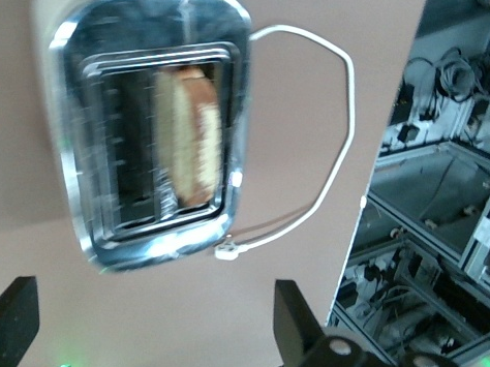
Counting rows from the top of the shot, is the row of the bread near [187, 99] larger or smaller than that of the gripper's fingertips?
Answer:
smaller
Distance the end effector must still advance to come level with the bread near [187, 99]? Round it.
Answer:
12 centimetres
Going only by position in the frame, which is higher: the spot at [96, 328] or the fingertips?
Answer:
the fingertips
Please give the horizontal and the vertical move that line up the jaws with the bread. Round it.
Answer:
1 centimetre right, 8 centimetres up
